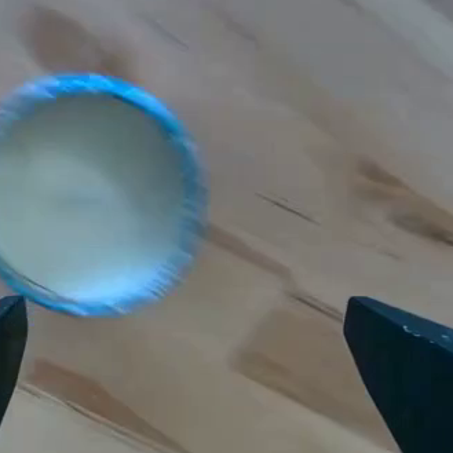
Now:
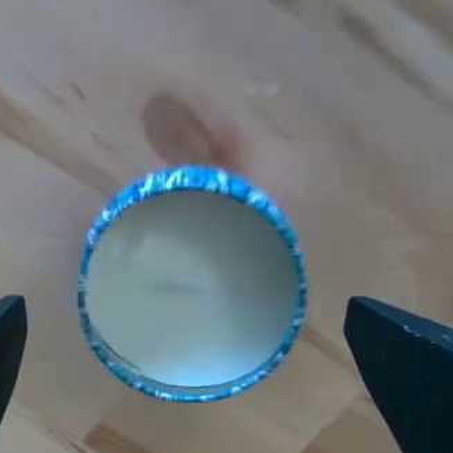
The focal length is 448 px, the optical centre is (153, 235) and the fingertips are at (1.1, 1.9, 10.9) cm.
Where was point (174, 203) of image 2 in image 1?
[56, 111]
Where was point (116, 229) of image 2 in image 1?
[2, 147]
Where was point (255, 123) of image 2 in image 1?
[145, 29]
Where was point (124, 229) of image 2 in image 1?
[11, 147]
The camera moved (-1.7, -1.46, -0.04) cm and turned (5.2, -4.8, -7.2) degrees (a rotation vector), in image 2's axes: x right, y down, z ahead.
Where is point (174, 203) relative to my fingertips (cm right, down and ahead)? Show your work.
In image 1: (56, 111)
Lens distortion: small
Corrected for the turn = (56, 111) rotated by (-5.2, 4.8, 7.2) degrees = (109, 147)
Disparity in x = 109 - 174 = -65 px
Pixels from centre = 109 - 153 = -44 px
Depth = (focal length × move right - pixels from centre × move ahead) / disparity = (448 × (-1.7) - (-44) × (-0.04)) / (-65) = (-761.6 - 1.76) / (-65) = -763.36 / (-65) = 11.7 cm
Right of the camera = (x - centre x) × depth / focal length = (174 - 153) × 11.7 / 448 = 0.5 cm
Down from the camera = (y - centre y) × depth / focal length = (203 - 235) × 11.7 / 448 = -0.8 cm
Offset = (right, down, depth) - fingertips = (0.5, -0.8, 11.7) - (1.1, 1.9, 10.9) = (-0.6, -2.7, 0.8) cm
Is that point where the fingertips would close? no
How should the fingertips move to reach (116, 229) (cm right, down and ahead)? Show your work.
In image 1: (2, 147)
Lens distortion: small
Corrected for the turn = (2, 147) rotated by (-5.2, 4.8, 7.2) degrees = (54, 175)
Disparity in x = 54 - 116 = -62 px
Pixels from centre = 54 - 153 = -99 px
Depth = (focal length × move right - pixels from centre × move ahead) / disparity = (448 × (-1.7) - (-99) × (-0.04)) / (-62) = (-761.6 - 3.96) / (-62) = -765.56 / (-62) = 12.3 cm
Right of the camera = (x - centre x) × depth / focal length = (116 - 153) × 12.3 / 448 = -1.0 cm
Down from the camera = (y - centre y) × depth / focal length = (229 - 235) × 12.3 / 448 = -0.2 cm
Offset = (right, down, depth) - fingertips = (-1.0, -0.2, 12.3) - (1.1, 1.9, 10.9) = (-2.1, -2.1, 1.4) cm
Is that point where the fingertips would close? no
